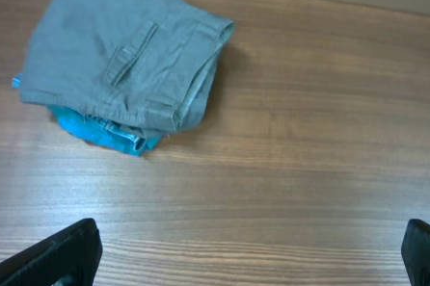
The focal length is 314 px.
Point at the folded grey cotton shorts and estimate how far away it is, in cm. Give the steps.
Pixel: (123, 64)
Edges: (37, 27), (212, 78)
Size in the image = √((212 − 37)² + (78 − 27)²) = 182 px
Actual size ≈ 26.0 cm
Distance = focal length × actual size / size in the image = 314 × 26.0 / 182 = 44.9 cm
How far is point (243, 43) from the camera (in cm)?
60.3
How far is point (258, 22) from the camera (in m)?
0.63
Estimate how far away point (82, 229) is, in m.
0.09
